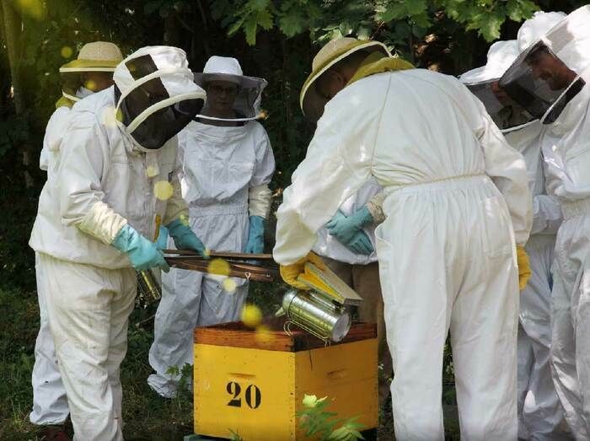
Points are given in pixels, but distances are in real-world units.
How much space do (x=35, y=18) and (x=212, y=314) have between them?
317 centimetres

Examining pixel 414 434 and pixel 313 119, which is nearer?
pixel 414 434

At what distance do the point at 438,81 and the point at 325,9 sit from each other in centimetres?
144

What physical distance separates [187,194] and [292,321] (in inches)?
76.4

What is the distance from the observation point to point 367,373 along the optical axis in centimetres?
394

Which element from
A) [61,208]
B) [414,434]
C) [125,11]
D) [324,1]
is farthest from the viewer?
[125,11]

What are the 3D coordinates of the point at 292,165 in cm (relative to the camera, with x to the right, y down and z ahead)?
(-2, -39, 701)

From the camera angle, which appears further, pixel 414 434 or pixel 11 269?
pixel 11 269

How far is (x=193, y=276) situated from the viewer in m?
5.61

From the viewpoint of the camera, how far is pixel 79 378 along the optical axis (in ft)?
13.2

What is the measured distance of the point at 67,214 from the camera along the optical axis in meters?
3.92

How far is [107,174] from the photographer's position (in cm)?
405

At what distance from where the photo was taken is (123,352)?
14.3 ft

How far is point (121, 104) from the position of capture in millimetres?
4000

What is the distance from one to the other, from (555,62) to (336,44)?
955 millimetres

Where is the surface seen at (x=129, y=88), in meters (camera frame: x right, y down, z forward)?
(-0.66, -0.53, 3.95)

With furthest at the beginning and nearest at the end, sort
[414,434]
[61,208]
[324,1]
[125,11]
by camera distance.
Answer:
1. [125,11]
2. [324,1]
3. [61,208]
4. [414,434]

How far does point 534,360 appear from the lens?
185 inches

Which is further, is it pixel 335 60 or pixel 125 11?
pixel 125 11

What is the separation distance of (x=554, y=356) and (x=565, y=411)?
0.24m

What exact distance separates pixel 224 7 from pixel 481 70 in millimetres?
1906

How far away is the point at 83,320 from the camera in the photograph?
4.04 metres

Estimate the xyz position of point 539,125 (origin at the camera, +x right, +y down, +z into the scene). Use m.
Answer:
(1.13, -0.44, 4.55)
